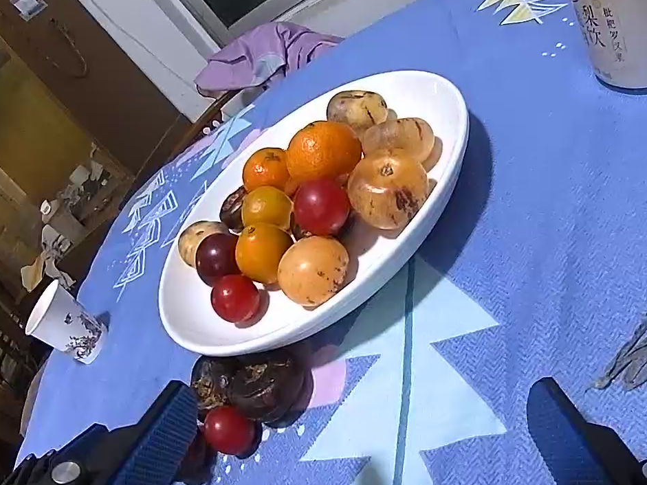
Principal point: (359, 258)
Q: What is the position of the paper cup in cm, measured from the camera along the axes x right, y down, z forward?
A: -32.1, 6.0, 36.2
